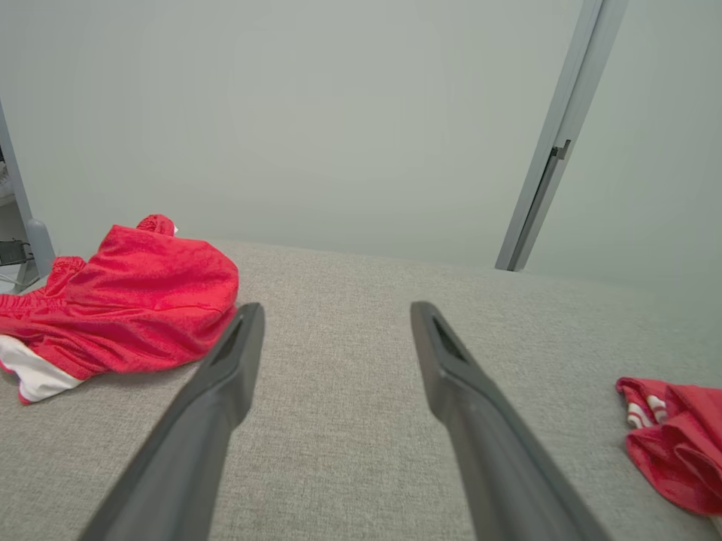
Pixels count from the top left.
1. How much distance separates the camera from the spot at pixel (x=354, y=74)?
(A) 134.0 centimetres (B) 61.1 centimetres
B
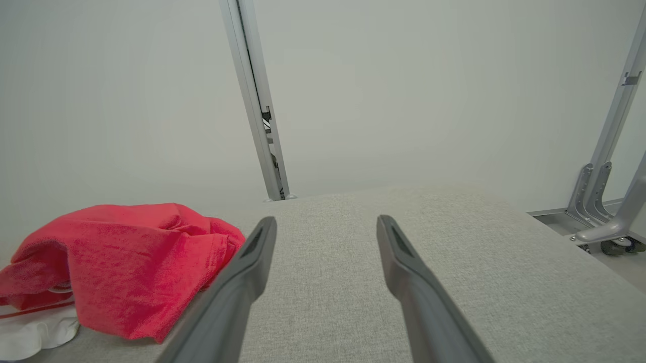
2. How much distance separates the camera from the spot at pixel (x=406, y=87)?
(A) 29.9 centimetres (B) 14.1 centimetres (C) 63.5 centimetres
C
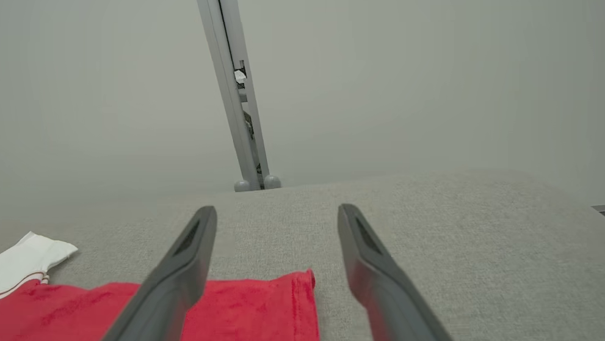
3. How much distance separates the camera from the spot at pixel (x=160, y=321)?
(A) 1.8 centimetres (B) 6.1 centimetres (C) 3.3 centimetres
B
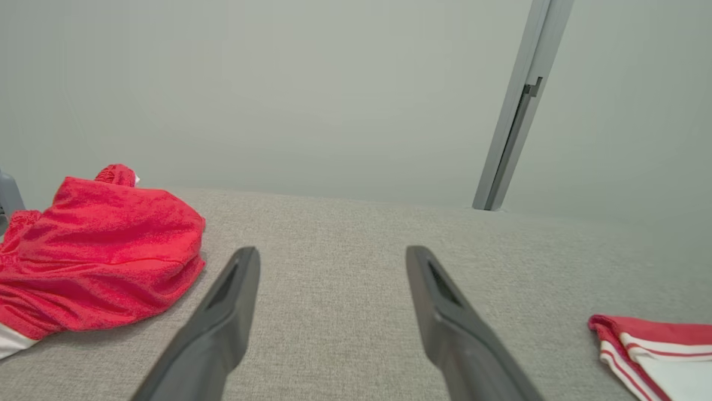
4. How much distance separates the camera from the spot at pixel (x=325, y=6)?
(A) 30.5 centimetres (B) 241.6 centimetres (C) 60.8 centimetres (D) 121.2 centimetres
C
